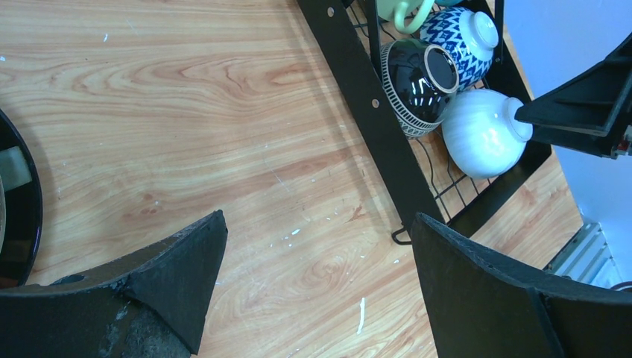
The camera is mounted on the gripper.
Judged by distance to the camera, the white bowl near x=486, y=137 versus the dark bowl near x=22, y=198 is farther.
from the camera's view, the pale green mug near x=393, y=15 is, relative to the dark bowl near x=22, y=198, on the right.
Going from the white bowl near x=486, y=137 to the pale green mug near x=393, y=15 in camera left/right, up/down and forward/back terms: 104 mm to the left, 143 mm up and 7 mm forward.
Looking at the image, the white bowl near x=486, y=137 is positioned relative to the dark bowl near x=22, y=198 in this vertical direction: up.
